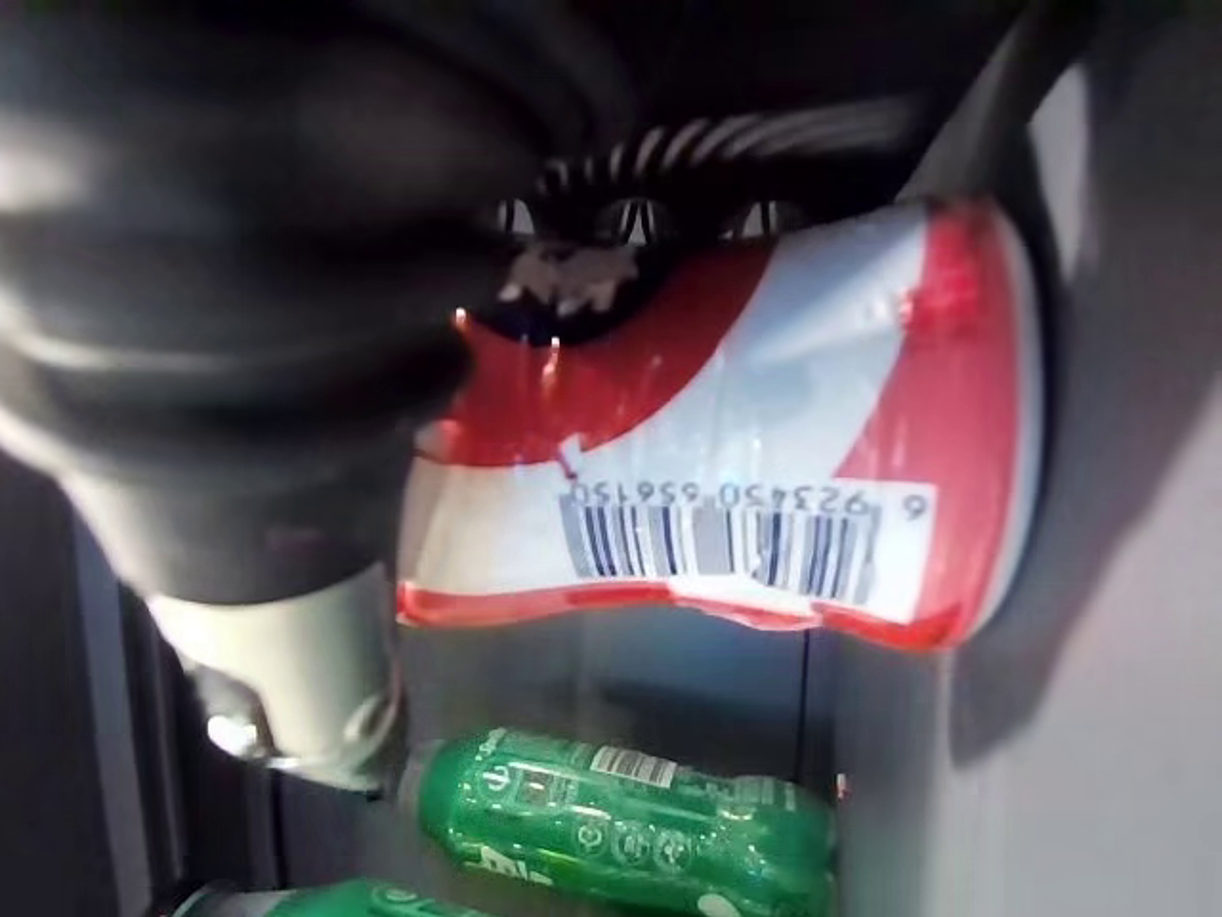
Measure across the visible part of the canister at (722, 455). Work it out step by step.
Physical size ≈ 5.2 cm
Endpoints: (715, 614), (732, 242)
Size in the image = √((732 − 715)² + (614 − 242)²) = 372 px
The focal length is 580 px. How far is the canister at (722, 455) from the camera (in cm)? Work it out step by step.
Distance = focal length × physical size ÷ size in the image = 580 × 5.2 ÷ 372 = 8.1 cm
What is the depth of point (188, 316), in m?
0.049
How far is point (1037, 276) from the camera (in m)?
0.067
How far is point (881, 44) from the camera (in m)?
0.064
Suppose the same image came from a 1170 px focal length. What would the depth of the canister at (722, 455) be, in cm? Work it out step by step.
Distance = focal length × physical size ÷ size in the image = 1170 × 5.2 ÷ 372 = 16.4 cm
